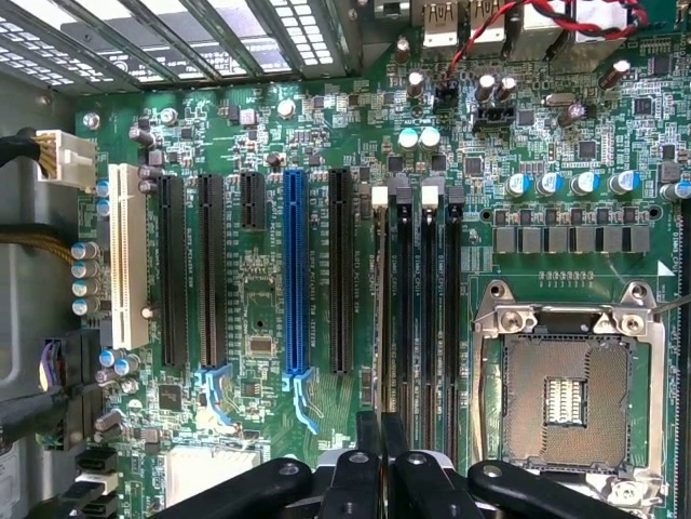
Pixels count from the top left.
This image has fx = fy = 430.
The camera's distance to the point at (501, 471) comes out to 93 mm.
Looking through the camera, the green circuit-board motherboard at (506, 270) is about 183 mm away.
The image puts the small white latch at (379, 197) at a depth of 173 mm.
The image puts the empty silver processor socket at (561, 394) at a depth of 181 mm.
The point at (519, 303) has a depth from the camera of 181 mm.
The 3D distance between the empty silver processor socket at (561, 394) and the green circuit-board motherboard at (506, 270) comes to 58 mm.
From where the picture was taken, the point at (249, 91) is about 199 mm away.
